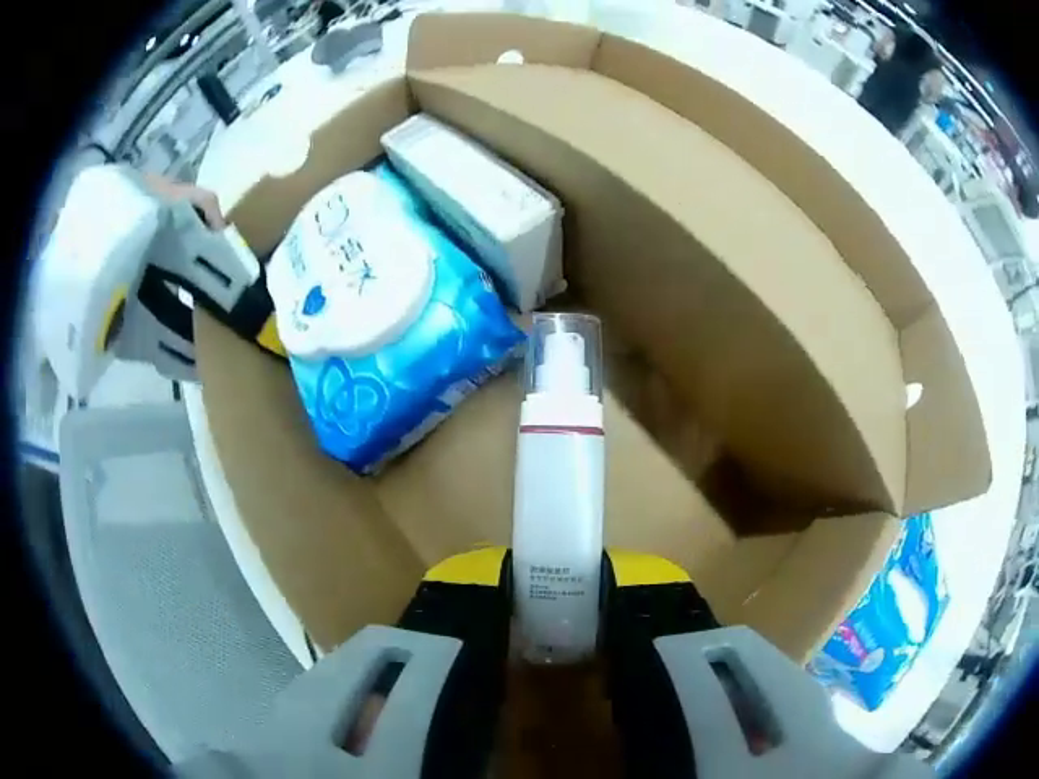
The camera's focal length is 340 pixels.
Ignore everything else; how wide is the bottle?
a. 1.5 centimeters b. 2.7 centimeters
-> b
How far into the scene is the bottle, counting from the camera?
a. 10.0 centimeters b. 16.6 centimeters c. 3.7 centimeters d. 6.1 centimeters
-> a
Let me know the depth of the box.
a. 12.7 centimeters b. 8.0 centimeters c. 20.3 centimeters
-> b
